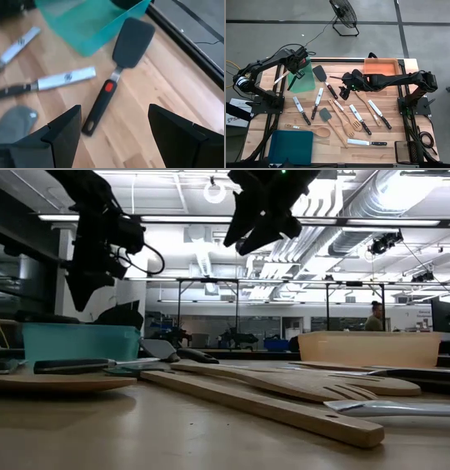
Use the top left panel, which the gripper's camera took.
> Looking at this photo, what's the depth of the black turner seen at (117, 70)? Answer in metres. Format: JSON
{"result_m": 0.349}
